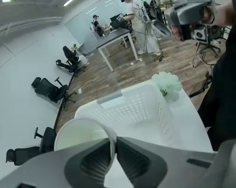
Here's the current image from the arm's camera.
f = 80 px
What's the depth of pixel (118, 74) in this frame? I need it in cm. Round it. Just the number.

206

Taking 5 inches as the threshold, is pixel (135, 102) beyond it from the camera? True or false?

True.

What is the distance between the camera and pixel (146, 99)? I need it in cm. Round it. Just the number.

23

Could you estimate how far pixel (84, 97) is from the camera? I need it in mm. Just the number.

2132

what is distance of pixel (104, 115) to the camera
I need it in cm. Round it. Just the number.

28

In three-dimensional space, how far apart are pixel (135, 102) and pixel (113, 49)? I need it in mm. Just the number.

3576

